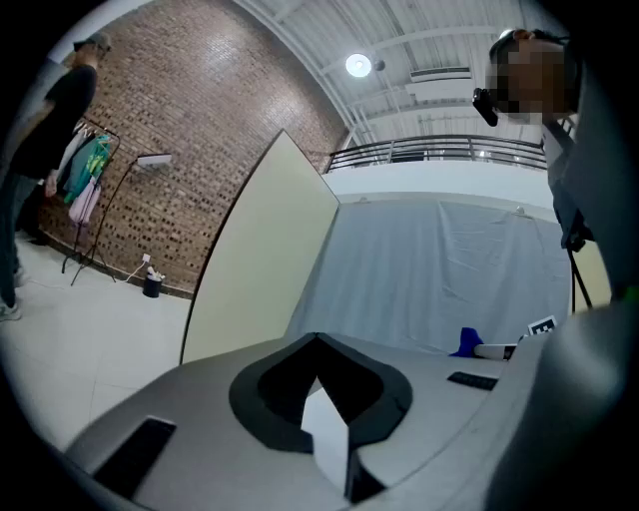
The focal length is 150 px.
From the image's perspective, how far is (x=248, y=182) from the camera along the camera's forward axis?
74.0cm

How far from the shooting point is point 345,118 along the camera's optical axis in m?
3.369

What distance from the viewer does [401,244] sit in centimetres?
95.2

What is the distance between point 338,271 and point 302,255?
32.7cm

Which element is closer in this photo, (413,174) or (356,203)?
(356,203)

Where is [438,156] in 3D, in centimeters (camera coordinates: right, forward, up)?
(176.3, 165.9, 144.4)

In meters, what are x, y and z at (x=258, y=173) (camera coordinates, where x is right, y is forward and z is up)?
(-0.356, 0.769, 0.460)

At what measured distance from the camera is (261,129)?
203.6cm

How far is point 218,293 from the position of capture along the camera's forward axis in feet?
2.411

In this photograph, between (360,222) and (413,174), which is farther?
(413,174)

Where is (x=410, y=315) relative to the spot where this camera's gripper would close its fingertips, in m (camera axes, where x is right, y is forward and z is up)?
(0.521, 0.653, -0.314)

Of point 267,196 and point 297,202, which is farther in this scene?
point 297,202

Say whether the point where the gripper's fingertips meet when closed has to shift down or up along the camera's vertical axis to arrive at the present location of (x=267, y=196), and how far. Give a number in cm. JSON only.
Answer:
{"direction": "up", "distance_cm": 40.0}

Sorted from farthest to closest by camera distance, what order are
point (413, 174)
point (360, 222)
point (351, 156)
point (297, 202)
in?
point (351, 156) > point (413, 174) > point (360, 222) > point (297, 202)

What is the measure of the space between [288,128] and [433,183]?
8.822 feet

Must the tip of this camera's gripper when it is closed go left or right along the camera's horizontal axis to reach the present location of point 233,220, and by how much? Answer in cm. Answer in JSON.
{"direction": "left", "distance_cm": 47.3}

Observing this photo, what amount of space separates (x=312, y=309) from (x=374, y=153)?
9.980 feet

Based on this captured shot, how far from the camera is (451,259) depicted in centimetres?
72.6

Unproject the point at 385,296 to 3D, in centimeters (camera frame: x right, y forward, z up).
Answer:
(41.9, 89.4, -28.1)

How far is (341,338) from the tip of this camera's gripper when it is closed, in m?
1.013

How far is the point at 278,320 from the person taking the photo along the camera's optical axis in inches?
45.30

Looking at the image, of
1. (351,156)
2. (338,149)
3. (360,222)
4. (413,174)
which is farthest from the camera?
(338,149)

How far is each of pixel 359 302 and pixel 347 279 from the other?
197 mm

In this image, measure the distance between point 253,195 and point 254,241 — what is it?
0.269 meters

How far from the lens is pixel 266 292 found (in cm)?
100.9

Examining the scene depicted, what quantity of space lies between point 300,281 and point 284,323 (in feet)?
1.295

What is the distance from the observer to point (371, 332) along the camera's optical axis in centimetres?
85.9
